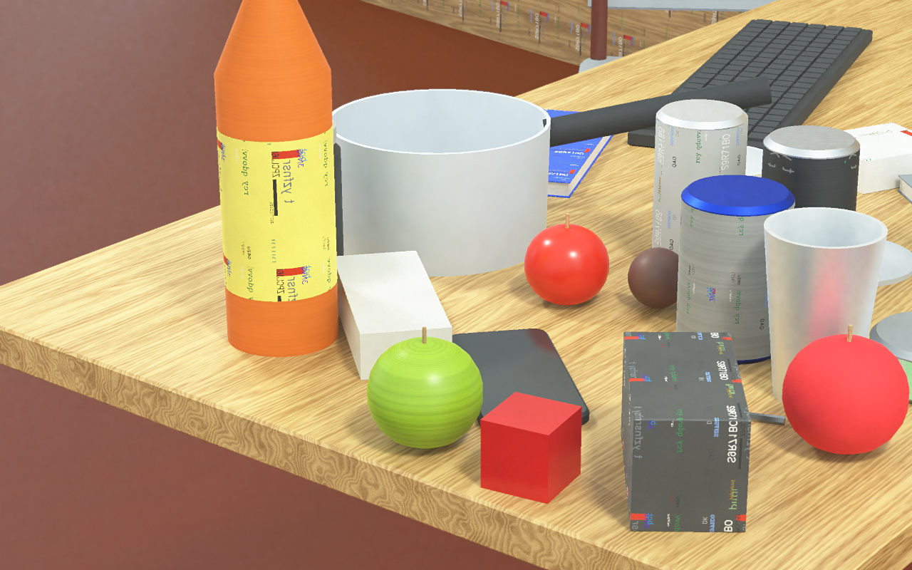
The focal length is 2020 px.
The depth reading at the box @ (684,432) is 4 feet.
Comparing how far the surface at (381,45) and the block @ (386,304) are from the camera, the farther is the surface at (381,45).
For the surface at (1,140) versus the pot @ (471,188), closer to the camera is the pot @ (471,188).
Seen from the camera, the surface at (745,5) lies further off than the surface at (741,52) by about 4 feet.
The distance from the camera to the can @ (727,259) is 4 feet.
